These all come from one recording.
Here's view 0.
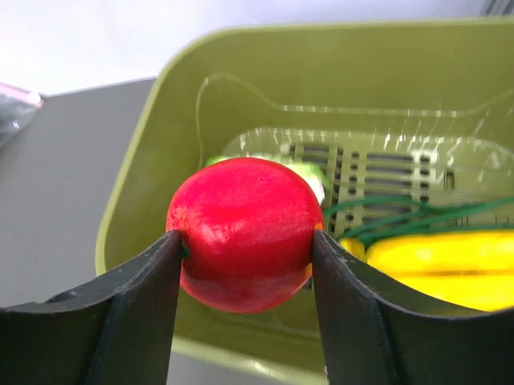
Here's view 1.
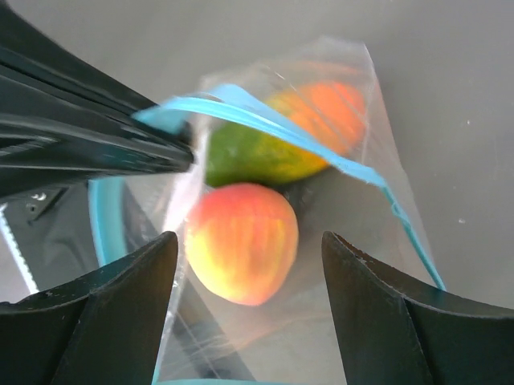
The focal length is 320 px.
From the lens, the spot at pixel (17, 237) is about 354 millimetres away.
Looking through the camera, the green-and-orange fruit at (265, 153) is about 194 millimetres away.
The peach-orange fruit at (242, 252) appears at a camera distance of 180 millimetres.
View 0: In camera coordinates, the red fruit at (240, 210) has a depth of 130 millimetres.
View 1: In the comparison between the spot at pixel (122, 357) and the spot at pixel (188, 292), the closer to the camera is the spot at pixel (122, 357).
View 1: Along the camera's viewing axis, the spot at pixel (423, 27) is 222 millimetres out.
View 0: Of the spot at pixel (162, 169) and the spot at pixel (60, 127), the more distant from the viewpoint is the spot at pixel (60, 127).
